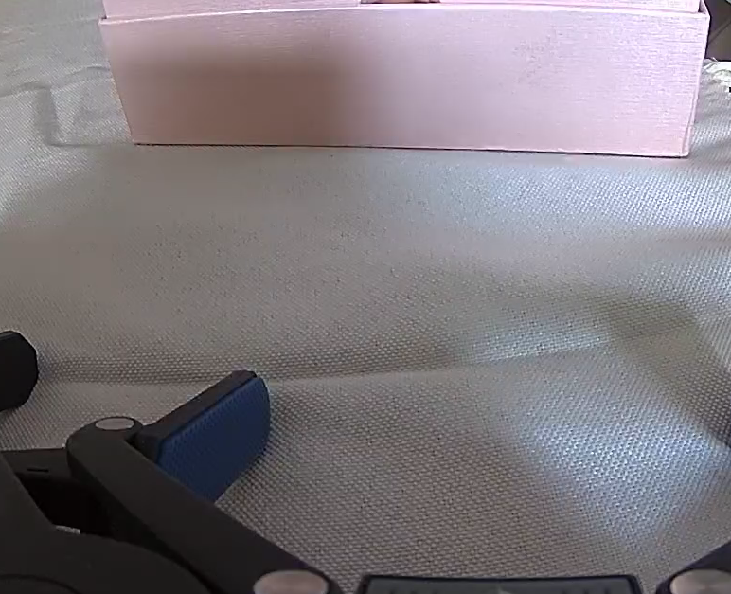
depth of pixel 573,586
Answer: 5.8 cm.
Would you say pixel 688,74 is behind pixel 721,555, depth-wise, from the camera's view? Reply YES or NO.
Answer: YES.
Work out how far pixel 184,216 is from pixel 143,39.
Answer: 6.3 cm.
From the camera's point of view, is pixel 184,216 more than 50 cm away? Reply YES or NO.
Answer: NO.
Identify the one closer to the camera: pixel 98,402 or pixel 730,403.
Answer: Pixel 730,403.
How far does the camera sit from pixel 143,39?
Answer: 21.8 cm.
